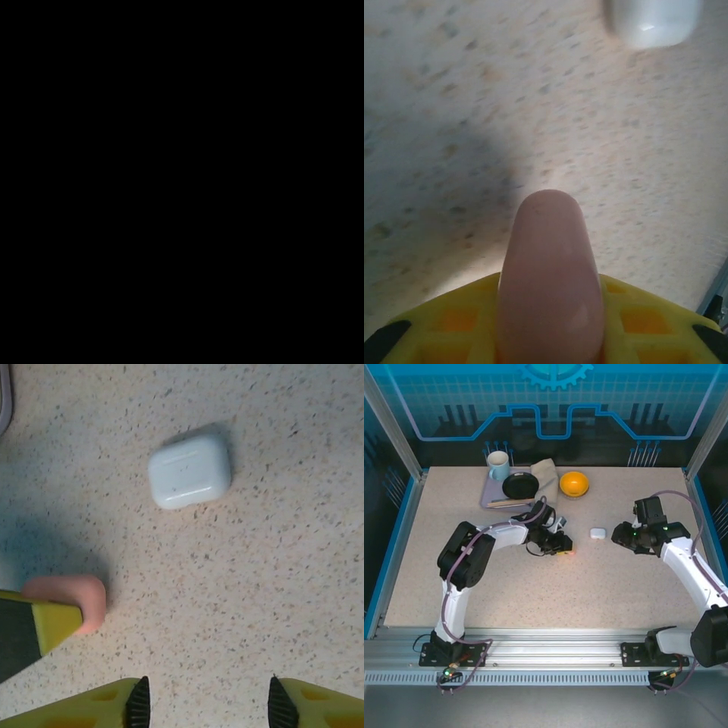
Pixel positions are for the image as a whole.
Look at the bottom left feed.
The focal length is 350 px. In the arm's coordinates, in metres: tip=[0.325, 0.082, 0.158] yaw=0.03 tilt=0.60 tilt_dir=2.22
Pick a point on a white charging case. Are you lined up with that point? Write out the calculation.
White charging case: pixel (189, 469)
Spot straight below the gripper: (290, 622)
Gap right in the image ≈ -0.061 m
Gap up in the image ≈ 0.102 m
Image right, in the arm's axes = (cos(yaw), sin(yaw)) = (cos(0.03), sin(0.03)) = (1.000, 0.030)
Image up, in the arm's axes = (-sin(yaw), cos(yaw)) = (-0.030, 1.000)
Move = gap right × image right + gap up × image up = -0.061 × (1.000, 0.030) + 0.102 × (-0.030, 1.000) = (-0.064, 0.100) m
New position = tip + move = (0.325, 0.082) + (-0.064, 0.100) = (0.261, 0.182) m
Length of the move = √((-0.064)² + 0.100²) = 0.119 m
Lined up (within 0.02 m)? 0.119 ≥ 0.02, so no
